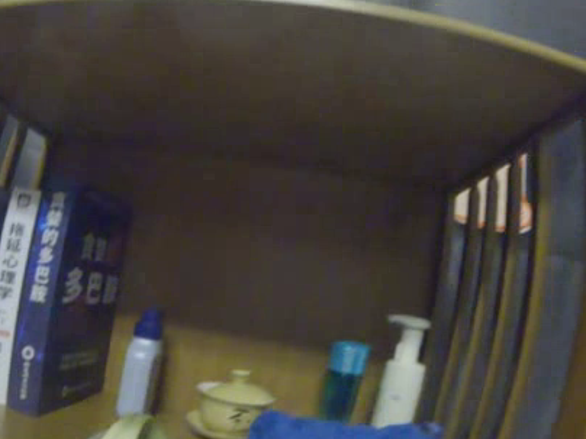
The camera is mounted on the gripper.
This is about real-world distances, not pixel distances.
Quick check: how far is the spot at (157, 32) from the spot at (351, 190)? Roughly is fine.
35 centimeters
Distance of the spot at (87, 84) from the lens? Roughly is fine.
43 centimeters
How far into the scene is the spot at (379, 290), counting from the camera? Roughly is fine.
58 centimeters
